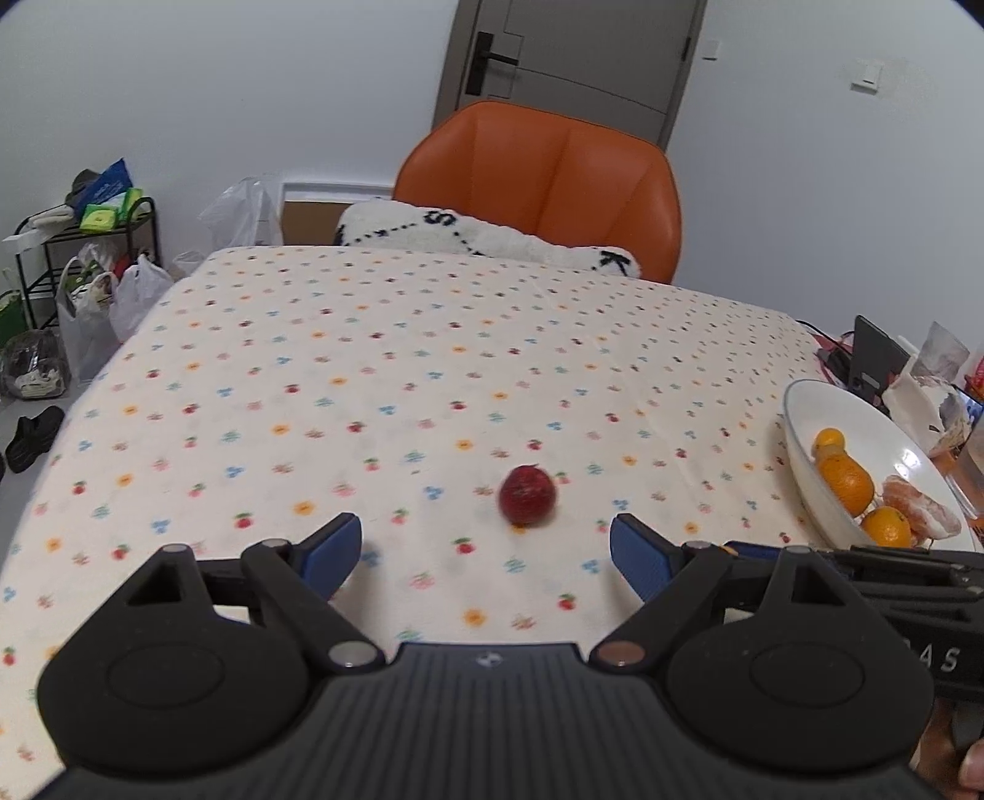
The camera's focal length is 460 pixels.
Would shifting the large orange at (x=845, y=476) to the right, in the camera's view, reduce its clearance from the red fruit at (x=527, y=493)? no
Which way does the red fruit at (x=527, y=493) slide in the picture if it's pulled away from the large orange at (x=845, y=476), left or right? left
